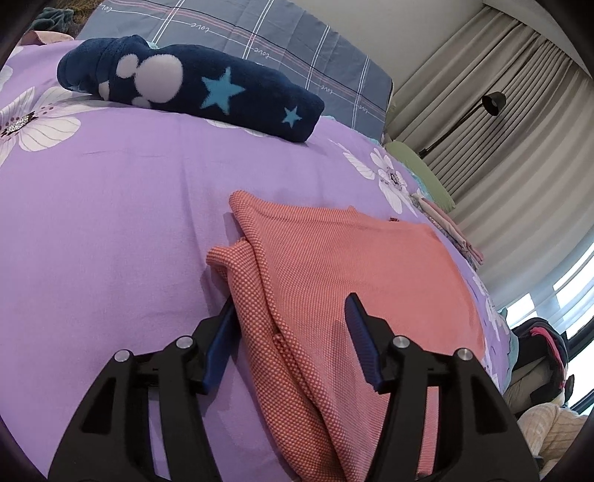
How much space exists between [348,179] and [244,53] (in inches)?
25.94

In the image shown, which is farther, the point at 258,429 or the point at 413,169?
the point at 413,169

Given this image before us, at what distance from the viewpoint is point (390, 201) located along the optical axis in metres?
0.355

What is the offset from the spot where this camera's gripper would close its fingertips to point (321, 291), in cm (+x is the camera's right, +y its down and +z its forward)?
(1.7, -0.3, 0.9)

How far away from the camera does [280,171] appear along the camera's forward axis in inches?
8.60

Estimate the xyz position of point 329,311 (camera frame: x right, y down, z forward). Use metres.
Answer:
(0.020, 0.042, 0.131)

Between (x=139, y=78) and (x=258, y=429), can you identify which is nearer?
(x=258, y=429)

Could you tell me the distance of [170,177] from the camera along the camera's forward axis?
137 millimetres

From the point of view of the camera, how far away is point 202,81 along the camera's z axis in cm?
19.6

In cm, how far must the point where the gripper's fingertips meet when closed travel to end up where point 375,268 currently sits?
10.0

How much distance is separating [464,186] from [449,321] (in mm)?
1211

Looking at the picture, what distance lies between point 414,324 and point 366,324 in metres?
0.129

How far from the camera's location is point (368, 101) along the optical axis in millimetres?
1005

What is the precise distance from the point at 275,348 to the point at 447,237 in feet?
2.218

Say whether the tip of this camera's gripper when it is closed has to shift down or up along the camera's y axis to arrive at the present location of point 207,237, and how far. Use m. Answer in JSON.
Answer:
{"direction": "up", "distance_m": 0.037}

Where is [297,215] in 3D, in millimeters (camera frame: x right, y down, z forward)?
(1, -19, 173)

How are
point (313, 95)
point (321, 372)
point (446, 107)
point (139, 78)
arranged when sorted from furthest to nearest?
point (446, 107) > point (313, 95) > point (139, 78) > point (321, 372)

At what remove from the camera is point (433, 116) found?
114.5cm

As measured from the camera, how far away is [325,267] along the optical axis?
0.157 metres

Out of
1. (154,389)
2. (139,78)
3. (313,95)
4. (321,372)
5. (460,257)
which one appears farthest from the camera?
(460,257)

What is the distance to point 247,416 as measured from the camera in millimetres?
80

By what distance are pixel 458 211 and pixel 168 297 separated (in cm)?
146.1

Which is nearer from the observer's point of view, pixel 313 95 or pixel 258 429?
pixel 258 429

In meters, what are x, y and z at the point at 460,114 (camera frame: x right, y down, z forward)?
(1.058, -0.817, 1.003)

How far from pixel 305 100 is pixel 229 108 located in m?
0.098

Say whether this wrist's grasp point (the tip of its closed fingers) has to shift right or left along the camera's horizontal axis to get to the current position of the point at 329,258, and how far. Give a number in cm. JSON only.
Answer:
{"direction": "right", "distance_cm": 2.5}

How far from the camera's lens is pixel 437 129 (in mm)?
1153
